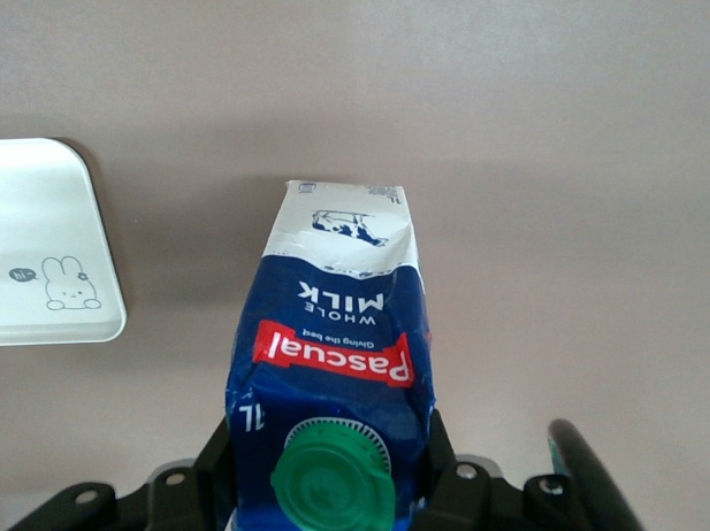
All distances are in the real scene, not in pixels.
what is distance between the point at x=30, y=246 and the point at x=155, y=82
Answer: ~22.2 cm
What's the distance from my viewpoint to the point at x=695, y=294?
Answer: ~47.7 cm
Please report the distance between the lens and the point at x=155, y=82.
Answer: ~40.2 cm
